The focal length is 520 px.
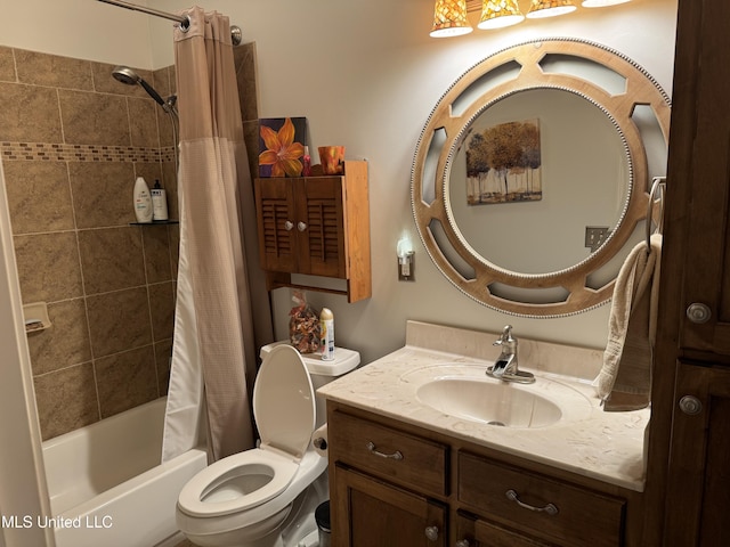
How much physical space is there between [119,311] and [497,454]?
2.17 meters

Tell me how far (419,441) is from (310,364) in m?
0.72

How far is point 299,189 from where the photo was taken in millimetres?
2016

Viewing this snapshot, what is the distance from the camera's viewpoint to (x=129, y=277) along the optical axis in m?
2.73

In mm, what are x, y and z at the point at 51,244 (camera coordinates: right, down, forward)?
(-1459, -136, 2424)

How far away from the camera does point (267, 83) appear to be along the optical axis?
2277 mm

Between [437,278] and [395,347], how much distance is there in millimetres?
355

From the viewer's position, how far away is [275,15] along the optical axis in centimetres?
218

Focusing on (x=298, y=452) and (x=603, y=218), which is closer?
(x=603, y=218)

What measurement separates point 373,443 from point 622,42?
4.33 ft

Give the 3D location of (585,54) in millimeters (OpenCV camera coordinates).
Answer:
(626, -623, 1476)

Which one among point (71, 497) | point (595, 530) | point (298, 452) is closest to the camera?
point (595, 530)

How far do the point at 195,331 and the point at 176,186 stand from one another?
91cm

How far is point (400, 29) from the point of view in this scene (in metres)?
1.83

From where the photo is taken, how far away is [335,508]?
1646 mm

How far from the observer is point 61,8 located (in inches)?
94.3

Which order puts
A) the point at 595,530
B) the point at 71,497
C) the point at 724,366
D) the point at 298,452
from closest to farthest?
the point at 724,366, the point at 595,530, the point at 298,452, the point at 71,497

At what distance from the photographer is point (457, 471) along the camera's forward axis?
4.43 ft

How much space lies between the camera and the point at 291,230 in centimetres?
209

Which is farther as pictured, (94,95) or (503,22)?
(94,95)

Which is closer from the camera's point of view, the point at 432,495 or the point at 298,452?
the point at 432,495

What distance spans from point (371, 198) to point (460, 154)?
0.41 meters

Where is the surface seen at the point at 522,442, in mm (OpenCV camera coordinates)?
(377, 404, 1242)
